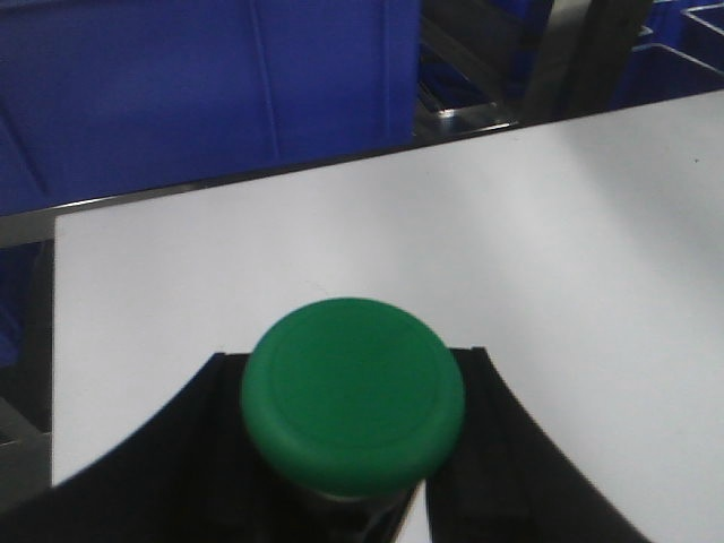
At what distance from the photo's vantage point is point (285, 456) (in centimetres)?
8.1

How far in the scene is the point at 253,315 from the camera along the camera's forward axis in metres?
0.35

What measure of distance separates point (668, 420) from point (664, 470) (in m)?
0.03

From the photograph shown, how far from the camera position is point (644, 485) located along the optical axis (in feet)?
0.91

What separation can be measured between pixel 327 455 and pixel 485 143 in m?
0.40

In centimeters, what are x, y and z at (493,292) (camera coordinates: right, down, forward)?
(9.2, 2.9, 35.4)

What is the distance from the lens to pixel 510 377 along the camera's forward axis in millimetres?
317

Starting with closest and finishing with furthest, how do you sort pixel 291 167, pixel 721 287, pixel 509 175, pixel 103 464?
1. pixel 103 464
2. pixel 721 287
3. pixel 509 175
4. pixel 291 167

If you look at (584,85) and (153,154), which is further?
(584,85)

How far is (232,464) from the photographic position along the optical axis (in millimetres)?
87

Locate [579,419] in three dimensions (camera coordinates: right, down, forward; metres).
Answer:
(0.124, 0.092, 0.300)

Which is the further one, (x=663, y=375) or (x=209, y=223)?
(x=209, y=223)

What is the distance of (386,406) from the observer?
0.09 meters

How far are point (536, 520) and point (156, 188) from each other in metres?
0.46

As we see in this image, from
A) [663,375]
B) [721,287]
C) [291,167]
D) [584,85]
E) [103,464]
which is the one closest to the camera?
[103,464]

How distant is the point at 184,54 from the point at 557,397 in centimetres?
34.0

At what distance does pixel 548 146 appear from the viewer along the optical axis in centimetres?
44.6

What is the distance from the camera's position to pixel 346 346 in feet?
0.31

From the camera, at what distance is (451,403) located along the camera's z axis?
8.7 centimetres

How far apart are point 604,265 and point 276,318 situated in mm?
216

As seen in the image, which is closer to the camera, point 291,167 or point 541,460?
point 541,460

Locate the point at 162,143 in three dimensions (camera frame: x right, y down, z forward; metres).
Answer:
(-0.151, -0.085, 0.453)

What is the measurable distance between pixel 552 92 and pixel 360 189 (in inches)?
9.98
